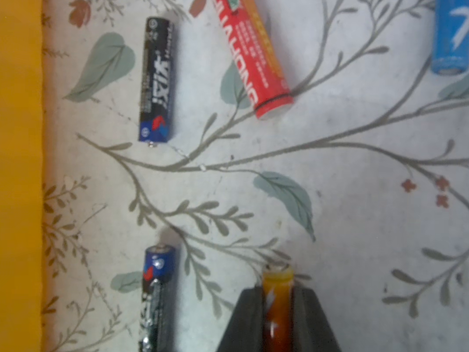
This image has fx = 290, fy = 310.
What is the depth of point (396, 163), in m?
0.096
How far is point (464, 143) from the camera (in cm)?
9.3
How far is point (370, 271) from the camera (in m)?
0.096
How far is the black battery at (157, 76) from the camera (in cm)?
9.7
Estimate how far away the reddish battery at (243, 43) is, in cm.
9.4
